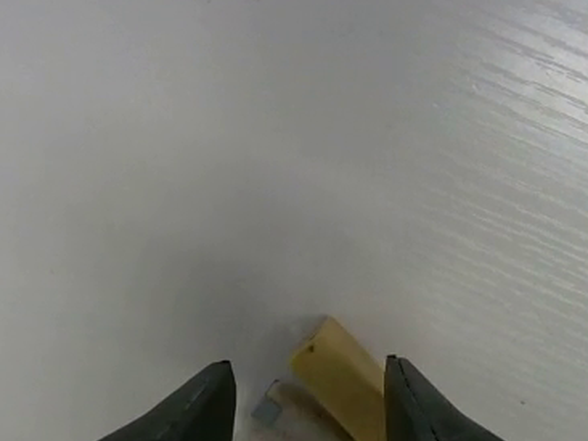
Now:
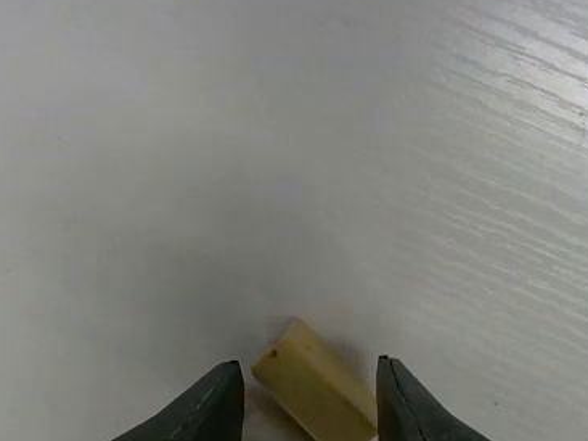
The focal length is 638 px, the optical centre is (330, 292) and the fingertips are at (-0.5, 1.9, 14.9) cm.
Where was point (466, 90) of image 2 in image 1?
[495, 98]
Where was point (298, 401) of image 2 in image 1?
[333, 395]
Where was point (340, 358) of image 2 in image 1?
[371, 355]
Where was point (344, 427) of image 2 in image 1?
[376, 422]
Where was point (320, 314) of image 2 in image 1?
[350, 313]
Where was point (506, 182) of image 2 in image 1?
[534, 186]
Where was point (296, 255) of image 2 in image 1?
[327, 256]
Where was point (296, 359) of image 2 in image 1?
[332, 355]
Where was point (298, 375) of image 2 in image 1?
[333, 370]
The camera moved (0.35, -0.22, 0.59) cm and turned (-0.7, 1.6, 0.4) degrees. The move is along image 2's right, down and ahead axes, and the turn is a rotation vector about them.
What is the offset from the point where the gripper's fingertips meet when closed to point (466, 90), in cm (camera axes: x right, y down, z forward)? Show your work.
Match in image 1: (495, 98)
Lens distortion: small
With the camera's turn undone = (495, 98) rotated by (0.7, -1.6, -0.4) degrees = (475, 90)
Parallax in x = 475 − 466 = 9 px, too small to triangulate
Depth by eye ≈ 15.0 cm
Right of the camera = (x − centre x) × depth ÷ focal length = (466 − 330) × 15.0 ÷ 638 = 3.2 cm
Down from the camera = (y − centre y) × depth ÷ focal length = (90 − 292) × 15.0 ÷ 638 = -4.7 cm
Offset = (right, down, depth) − fingertips = (3.2, -4.7, 15.0) − (-0.5, 1.9, 14.9) = (3.7, -6.6, 0.1) cm
Between the fingers? no
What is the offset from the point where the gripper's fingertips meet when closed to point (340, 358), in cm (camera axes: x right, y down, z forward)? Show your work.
Match in image 1: (371, 355)
Lens distortion: small, but there's too little parallax to triangulate reliably
Depth by eye ≈ 16.5 cm
Right of the camera = (x − centre x) × depth ÷ focal length = (340 − 330) × 16.5 ÷ 638 = 0.3 cm
Down from the camera = (y − centre y) × depth ÷ focal length = (358 − 292) × 16.5 ÷ 638 = 1.7 cm
Offset = (right, down, depth) − fingertips = (0.3, 1.7, 16.5) − (-0.5, 1.9, 14.9) = (0.8, -0.2, 1.6) cm
Between the fingers? maybe
